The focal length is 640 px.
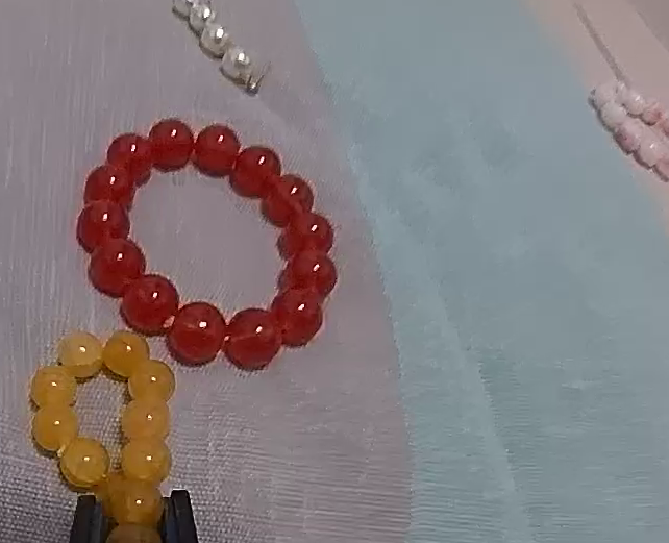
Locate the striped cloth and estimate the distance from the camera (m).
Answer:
(499,329), 0.193 m

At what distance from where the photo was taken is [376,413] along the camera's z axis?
0.16 m

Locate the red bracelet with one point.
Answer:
(205,245)

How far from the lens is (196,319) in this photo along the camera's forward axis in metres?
0.15

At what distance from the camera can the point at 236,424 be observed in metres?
0.15

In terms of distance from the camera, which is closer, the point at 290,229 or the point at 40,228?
the point at 40,228

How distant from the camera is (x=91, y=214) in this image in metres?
0.16

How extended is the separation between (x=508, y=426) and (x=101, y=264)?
120 millimetres

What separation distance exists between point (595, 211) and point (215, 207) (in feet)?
0.50

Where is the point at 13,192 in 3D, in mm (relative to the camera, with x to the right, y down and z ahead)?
(-87, -24, 162)

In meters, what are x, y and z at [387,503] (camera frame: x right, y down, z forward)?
(0.015, 0.056, 0.151)

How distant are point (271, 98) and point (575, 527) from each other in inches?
6.52

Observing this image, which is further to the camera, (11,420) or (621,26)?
(621,26)

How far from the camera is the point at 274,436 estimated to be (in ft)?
0.49

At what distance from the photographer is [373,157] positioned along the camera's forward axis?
21.5 cm

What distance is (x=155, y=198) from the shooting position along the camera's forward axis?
17.7cm

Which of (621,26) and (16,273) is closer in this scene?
(16,273)

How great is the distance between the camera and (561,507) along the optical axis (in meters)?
0.17

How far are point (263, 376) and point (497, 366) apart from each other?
72 millimetres

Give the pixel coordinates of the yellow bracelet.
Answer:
(109, 434)
